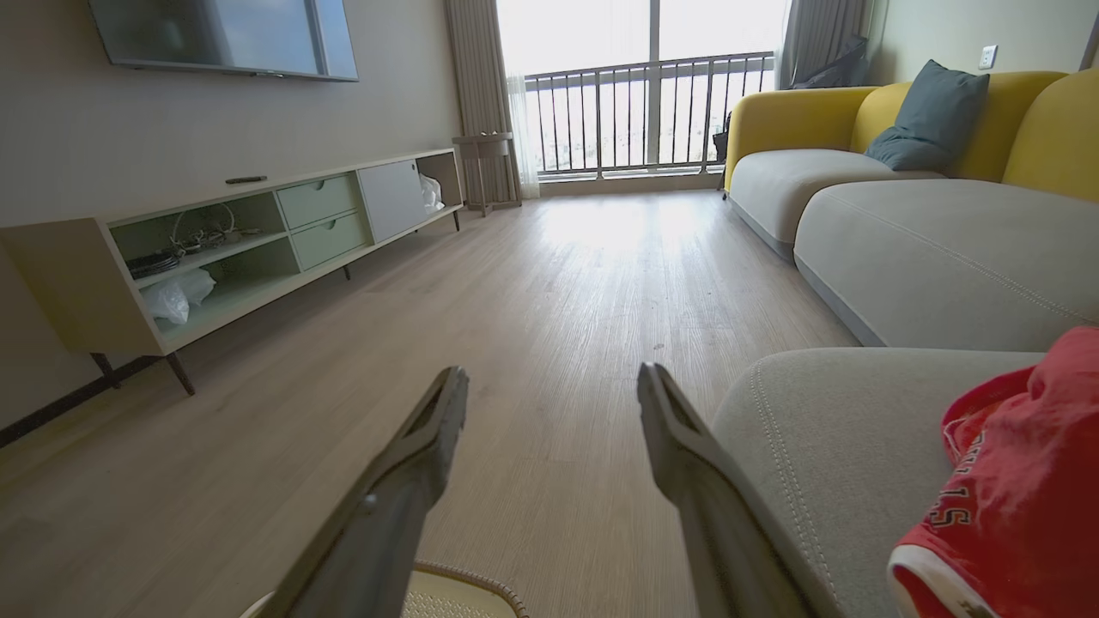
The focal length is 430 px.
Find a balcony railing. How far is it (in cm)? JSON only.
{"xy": [628, 117], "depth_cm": 320.0}
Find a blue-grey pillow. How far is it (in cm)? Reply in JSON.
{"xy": [921, 144], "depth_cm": 130.2}
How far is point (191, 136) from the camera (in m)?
1.417
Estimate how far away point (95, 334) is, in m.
1.092
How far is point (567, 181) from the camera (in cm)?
334.3
